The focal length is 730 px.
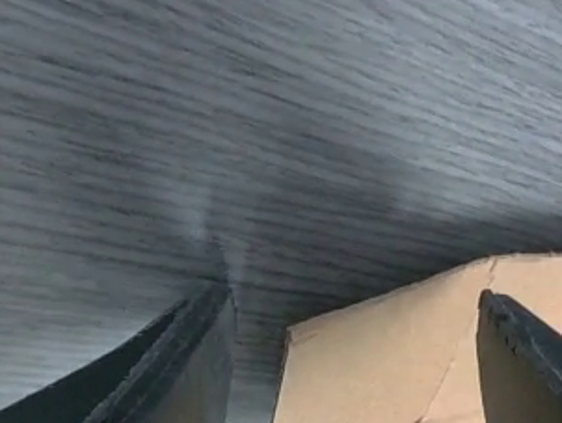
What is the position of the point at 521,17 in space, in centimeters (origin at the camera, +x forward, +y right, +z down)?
(14.8, 5.0, -4.1)

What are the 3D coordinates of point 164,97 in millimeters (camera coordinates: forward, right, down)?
(130, -20, -20)

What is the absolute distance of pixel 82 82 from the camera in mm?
124

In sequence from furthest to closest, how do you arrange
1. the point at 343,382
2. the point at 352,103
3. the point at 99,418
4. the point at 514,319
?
the point at 343,382
the point at 352,103
the point at 514,319
the point at 99,418

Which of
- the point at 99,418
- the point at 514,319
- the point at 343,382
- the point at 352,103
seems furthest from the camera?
the point at 343,382

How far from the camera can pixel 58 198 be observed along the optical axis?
5.20 inches

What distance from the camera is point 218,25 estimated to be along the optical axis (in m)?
0.127

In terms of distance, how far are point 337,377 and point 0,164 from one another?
8.3 cm

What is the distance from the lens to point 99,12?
0.120 metres

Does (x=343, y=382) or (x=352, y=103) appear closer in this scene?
(x=352, y=103)

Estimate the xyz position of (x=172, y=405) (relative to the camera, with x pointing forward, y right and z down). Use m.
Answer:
(0.102, -0.015, 0.026)

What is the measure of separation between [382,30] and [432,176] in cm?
3.7

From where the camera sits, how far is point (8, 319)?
0.459ft

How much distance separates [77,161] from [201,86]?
0.98 inches

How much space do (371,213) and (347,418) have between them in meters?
0.051

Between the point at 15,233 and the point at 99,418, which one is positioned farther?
the point at 15,233

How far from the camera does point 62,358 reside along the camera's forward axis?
0.148 meters

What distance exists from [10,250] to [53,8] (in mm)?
43

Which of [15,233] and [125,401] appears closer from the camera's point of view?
[125,401]

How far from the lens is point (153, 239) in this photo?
14.3 cm

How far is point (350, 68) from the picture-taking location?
14.0 cm

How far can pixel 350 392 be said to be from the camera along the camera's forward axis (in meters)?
0.169

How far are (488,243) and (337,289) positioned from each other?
0.041m
